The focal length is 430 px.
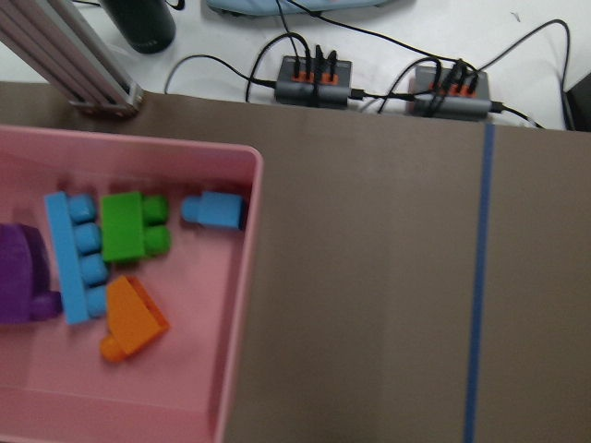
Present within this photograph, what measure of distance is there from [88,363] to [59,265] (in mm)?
100

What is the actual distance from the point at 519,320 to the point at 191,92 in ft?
1.569

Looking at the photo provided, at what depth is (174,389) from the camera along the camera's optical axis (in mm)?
406

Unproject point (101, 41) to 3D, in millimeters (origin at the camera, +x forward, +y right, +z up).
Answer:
(373, -171, 156)

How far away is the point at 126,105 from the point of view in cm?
44.0

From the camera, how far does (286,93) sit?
0.542 metres

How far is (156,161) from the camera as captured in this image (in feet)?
1.294

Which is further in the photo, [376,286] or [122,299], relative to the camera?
[376,286]

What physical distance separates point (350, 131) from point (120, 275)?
0.911ft

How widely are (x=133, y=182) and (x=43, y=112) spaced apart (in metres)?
0.133

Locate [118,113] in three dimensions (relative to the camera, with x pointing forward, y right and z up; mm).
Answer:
(449, -187, 113)

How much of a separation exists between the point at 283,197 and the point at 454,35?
35.5 centimetres

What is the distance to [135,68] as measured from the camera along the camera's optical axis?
591 millimetres

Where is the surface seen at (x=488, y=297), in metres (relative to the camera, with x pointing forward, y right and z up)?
(0.415, 0.186, -0.075)

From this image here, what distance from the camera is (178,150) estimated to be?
14.19 inches

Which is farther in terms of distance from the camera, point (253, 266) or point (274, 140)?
point (274, 140)

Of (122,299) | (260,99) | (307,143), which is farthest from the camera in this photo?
(260,99)

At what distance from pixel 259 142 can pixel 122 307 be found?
0.691 ft

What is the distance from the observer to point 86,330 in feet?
1.375

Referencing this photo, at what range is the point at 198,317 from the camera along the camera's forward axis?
16.43 inches

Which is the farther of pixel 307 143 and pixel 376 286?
pixel 307 143

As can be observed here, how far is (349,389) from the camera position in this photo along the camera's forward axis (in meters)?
0.402

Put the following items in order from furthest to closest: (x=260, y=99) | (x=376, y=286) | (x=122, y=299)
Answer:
(x=260, y=99) > (x=376, y=286) > (x=122, y=299)
